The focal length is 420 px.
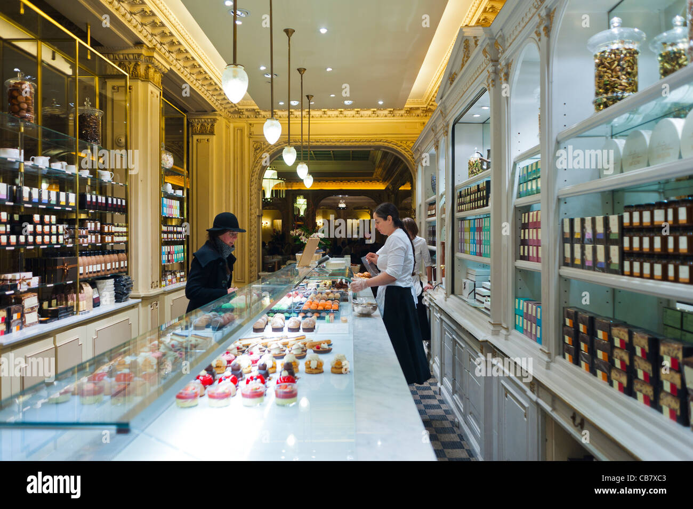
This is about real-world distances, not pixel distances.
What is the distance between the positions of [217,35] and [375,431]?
490 cm

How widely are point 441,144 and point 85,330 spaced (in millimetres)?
4260

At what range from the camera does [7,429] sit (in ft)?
2.97

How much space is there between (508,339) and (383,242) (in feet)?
43.9

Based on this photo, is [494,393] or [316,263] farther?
[316,263]

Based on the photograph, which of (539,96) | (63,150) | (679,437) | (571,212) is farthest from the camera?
(63,150)

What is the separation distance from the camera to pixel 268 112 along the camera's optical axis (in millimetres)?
7773

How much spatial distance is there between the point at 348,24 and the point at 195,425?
14.4 feet

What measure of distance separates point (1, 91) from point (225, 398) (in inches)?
138

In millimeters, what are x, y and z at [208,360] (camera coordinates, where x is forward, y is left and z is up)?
(1309, 431, -331)

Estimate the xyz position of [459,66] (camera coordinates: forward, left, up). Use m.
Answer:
(3.89, -1.05, 1.74)

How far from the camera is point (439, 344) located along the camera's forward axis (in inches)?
190

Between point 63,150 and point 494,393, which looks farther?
point 63,150

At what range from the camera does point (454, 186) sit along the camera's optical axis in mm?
4289

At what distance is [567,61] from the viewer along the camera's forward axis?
84.7 inches

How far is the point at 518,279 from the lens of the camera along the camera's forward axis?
2.77m

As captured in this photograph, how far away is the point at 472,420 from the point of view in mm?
3400

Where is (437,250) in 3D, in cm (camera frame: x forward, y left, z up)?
(527, -114, 5)

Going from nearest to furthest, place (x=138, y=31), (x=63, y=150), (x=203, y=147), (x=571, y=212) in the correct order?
(x=571, y=212)
(x=63, y=150)
(x=138, y=31)
(x=203, y=147)

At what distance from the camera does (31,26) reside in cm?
349

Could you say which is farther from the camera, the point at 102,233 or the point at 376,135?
the point at 376,135

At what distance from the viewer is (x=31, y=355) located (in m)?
3.15

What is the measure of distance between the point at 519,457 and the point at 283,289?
1719mm
